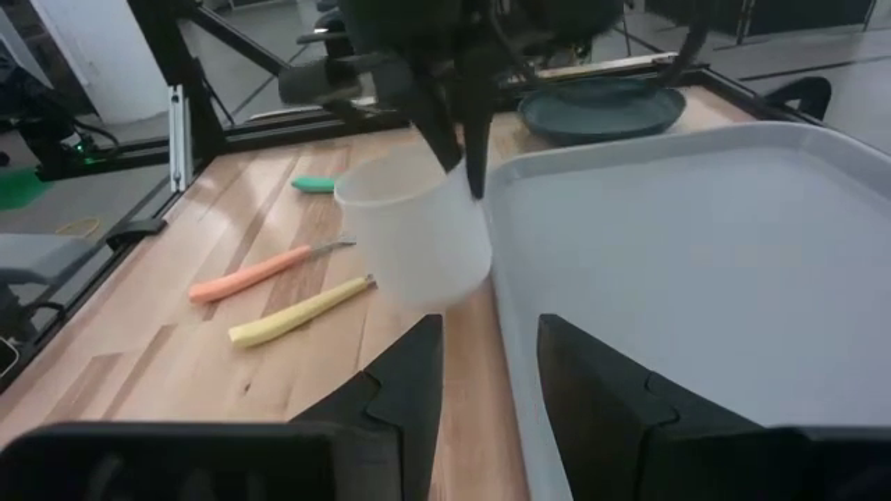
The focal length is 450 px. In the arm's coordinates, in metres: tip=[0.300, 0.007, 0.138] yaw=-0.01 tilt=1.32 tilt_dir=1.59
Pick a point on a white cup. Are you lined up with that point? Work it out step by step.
White cup: at (416, 228)
Where the gripper would land if lowered vertically: below the picture
Gap right in the picture ~ -0.033 m
Gap up in the picture ~ 0.136 m
Picture right, in the arm's axes = (cos(yaw), sin(yaw)) = (cos(-0.01), sin(-0.01)) = (1.000, -0.010)
Picture up, in the arm's axes = (-sin(yaw), cos(yaw)) = (0.010, 1.000)
Move = gap right * picture right + gap up * picture up = -0.033 * (1.000, -0.010) + 0.136 * (0.010, 1.000) = (-0.032, 0.136) m
Target = tip + move = (0.300, 0.007) + (-0.032, 0.136) = (0.268, 0.143) m
Distance to move = sqrt((-0.032)**2 + 0.136**2) = 0.140 m
Lined up (within 0.02 m)? 0.140 >= 0.02, so no
